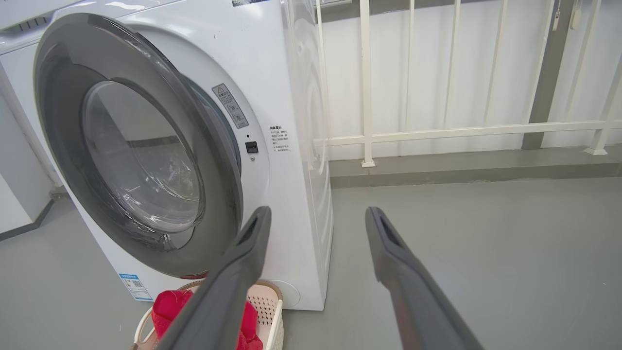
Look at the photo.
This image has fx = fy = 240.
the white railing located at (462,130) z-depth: 113.5 cm.
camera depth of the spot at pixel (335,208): 103.0 cm.
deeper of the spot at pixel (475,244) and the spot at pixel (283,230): The spot at pixel (475,244).
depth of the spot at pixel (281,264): 53.9 cm.
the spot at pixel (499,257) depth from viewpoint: 67.9 cm.
